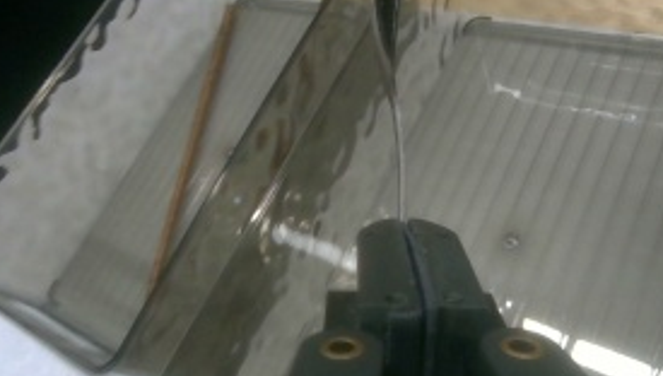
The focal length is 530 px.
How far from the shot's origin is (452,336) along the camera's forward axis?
3.03 inches

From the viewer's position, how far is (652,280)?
0.207 meters

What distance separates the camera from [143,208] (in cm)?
33.4

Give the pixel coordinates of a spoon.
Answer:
(391, 80)

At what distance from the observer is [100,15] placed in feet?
1.061

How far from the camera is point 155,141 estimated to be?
0.360 metres

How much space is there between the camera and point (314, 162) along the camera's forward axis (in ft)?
0.727

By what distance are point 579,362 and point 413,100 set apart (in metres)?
0.156

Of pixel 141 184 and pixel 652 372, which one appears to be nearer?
pixel 652 372

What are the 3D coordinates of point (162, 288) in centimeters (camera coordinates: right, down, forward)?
(-6.5, 3.9, 20.3)

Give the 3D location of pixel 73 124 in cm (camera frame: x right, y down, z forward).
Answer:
(-15.3, -3.8, 32.2)

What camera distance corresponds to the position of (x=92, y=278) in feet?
1.057

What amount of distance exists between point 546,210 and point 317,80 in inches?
4.85

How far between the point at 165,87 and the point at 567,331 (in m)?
0.293

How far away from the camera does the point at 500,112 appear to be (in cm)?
27.4

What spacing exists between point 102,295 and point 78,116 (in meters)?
0.108

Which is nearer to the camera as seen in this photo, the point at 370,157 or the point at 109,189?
the point at 370,157

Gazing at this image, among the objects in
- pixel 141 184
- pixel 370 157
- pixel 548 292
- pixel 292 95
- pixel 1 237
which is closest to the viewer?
pixel 548 292
